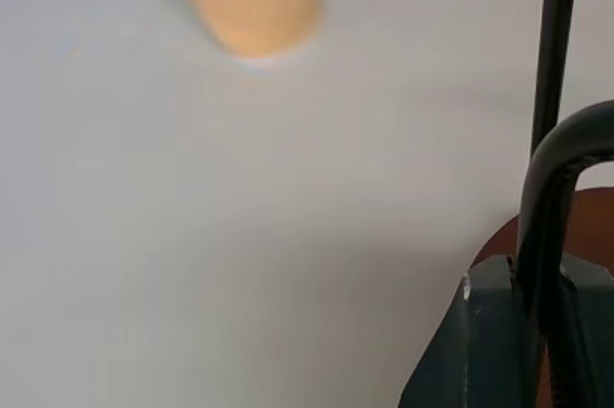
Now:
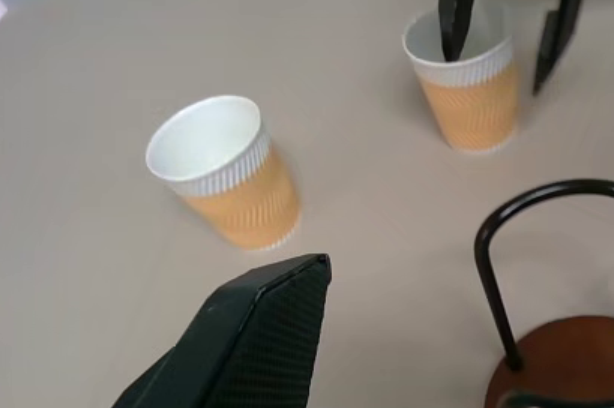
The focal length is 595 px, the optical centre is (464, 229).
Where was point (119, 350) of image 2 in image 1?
[49, 149]
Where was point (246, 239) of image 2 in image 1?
[239, 40]
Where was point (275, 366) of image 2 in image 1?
on the gripper
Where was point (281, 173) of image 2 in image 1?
out of view
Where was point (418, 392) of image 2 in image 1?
[430, 270]
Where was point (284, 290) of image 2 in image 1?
on the gripper
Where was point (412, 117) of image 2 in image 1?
out of view
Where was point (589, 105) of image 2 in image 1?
out of view
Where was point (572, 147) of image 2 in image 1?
out of view
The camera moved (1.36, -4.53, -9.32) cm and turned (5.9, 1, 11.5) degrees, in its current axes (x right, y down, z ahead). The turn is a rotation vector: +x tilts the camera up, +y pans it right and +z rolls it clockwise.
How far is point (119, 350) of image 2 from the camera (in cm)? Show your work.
Same point in image 1: (49, 149)
Lens distortion: too large to triangulate
Estimated depth: about 37.0 cm
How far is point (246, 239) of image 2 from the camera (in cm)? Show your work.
Same point in image 1: (239, 40)
Lens distortion: small
Without the rotation = (239, 40) rotated by (-5.9, -1, -11.5) degrees = (206, 152)
Disparity in y = 152 - 239 = -87 px
Pixels from centre = 152 - 229 = -77 px
Depth = (focal length * move down - pixels from centre * move ahead) / disparity = (595 * (-4.53) - (-77) * (-9.32)) / (-87) = (-2695.35 - 717.64) / (-87) = -3412.99 / (-87) = 39.2 cm
